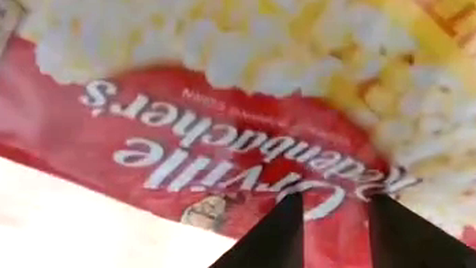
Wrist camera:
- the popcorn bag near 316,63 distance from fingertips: 41 mm
